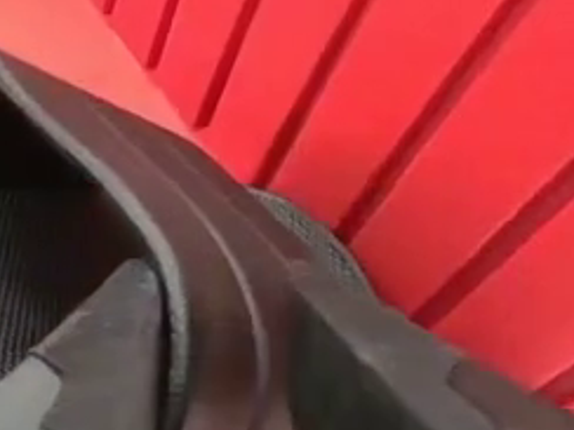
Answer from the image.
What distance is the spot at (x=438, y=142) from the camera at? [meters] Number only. 0.19
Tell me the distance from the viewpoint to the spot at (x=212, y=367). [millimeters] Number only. 101
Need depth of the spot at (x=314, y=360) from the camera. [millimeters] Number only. 92
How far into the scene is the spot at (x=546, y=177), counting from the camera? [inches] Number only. 7
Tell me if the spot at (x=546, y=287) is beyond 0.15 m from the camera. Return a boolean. true
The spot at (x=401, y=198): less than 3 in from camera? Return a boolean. false
